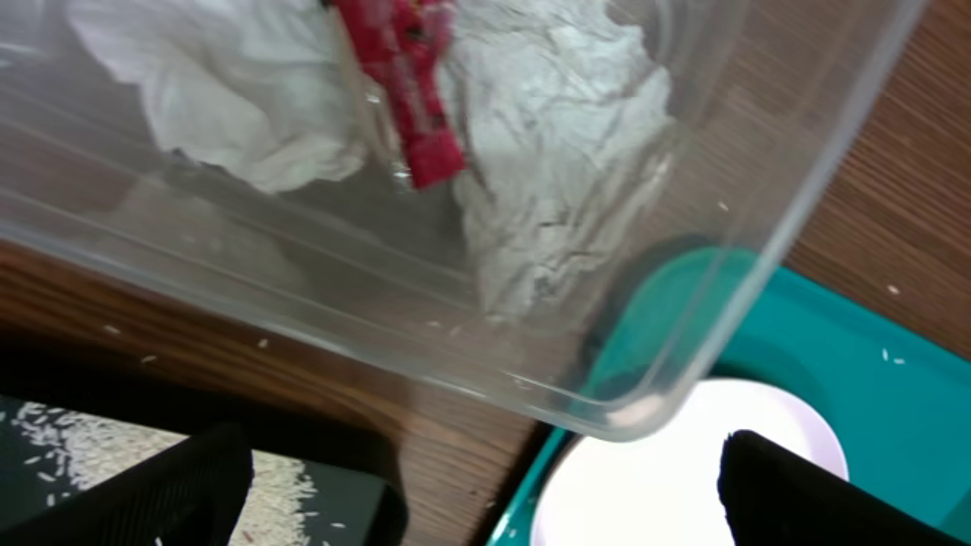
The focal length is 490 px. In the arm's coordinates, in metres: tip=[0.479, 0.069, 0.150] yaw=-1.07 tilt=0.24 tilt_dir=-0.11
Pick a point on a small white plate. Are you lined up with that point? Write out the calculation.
Small white plate: at (628, 492)
Going straight down, the gripper lands at: (443, 263)
Error right in the picture ≈ 0.105 m
Error up in the picture ≈ -0.139 m
Picture right, in the arm's axes = (cos(yaw), sin(yaw)) = (cos(-1.07), sin(-1.07)) = (0.480, -0.877)
Picture up, in the arm's axes = (-sin(yaw), cos(yaw)) = (0.877, 0.480)
Move = error right × picture right + error up × picture up = 0.105 × (0.480, -0.877) + (-0.139) × (0.877, 0.480) = (-0.072, -0.159) m
New position = tip + move = (0.479, 0.069) + (-0.072, -0.159) = (0.407, -0.090) m
Distance to move = √((-0.072)² + (-0.159)²) = 0.175 m
Lined up (within 0.02 m)? 0.175 ≥ 0.02, so no
